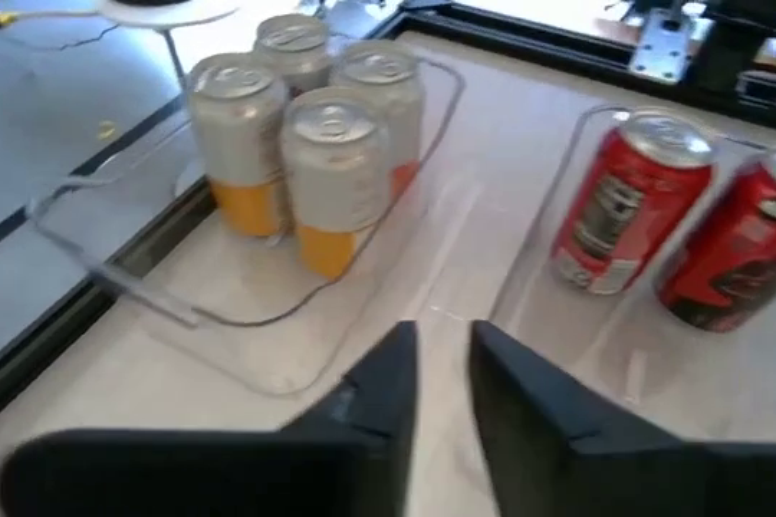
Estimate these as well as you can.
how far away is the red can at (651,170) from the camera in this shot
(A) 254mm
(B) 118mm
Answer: A
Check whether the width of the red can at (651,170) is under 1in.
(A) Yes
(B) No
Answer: B
